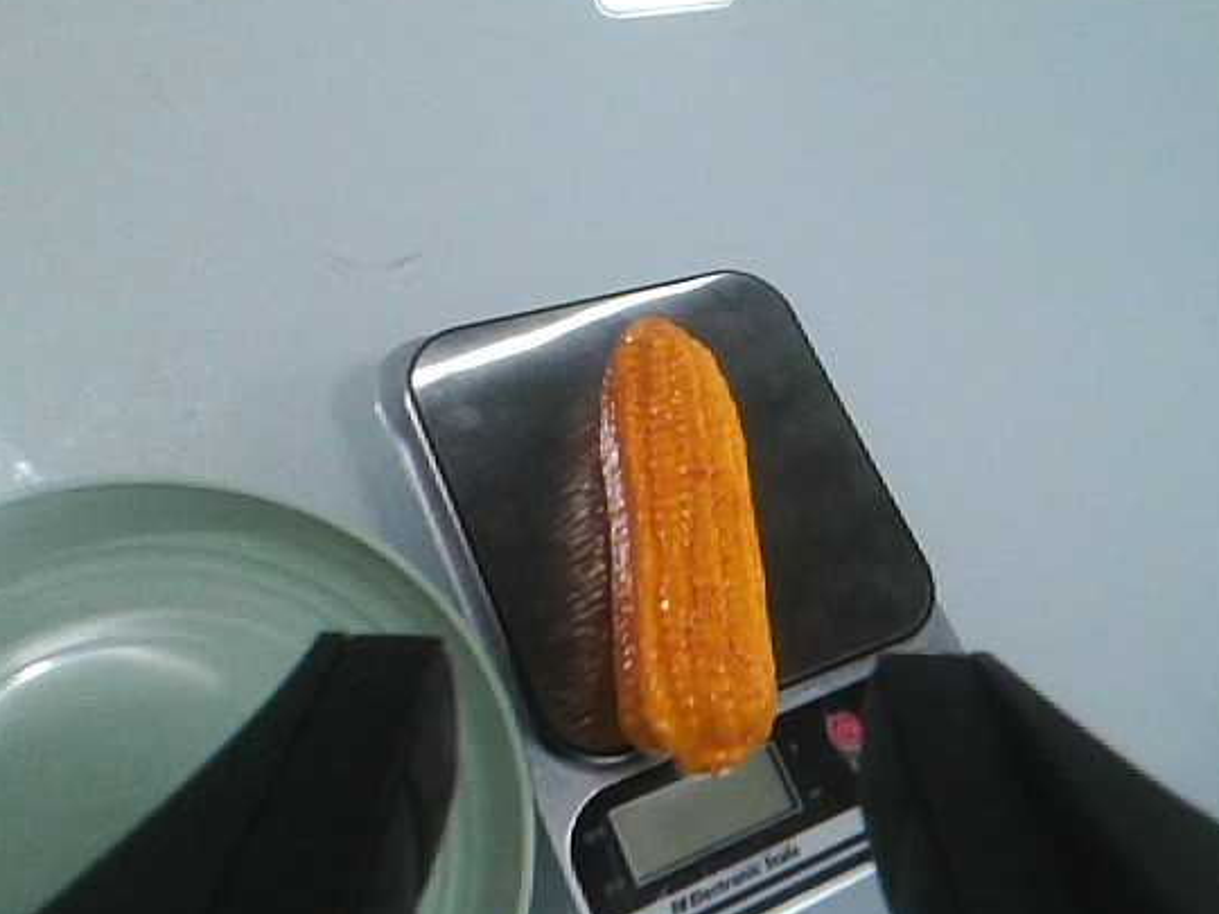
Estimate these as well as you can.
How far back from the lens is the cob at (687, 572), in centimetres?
The camera is 28.8 cm from the cob at (687, 572).

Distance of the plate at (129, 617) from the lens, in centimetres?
About 30.7 cm from the camera.

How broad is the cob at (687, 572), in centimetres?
Best guess: 4.0 cm.

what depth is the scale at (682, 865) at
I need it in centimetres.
The scale at (682, 865) sits about 30.4 cm away.

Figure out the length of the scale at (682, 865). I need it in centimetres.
Roughly 19.3 cm.

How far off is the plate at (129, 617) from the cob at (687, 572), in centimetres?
Best guess: 15.5 cm.

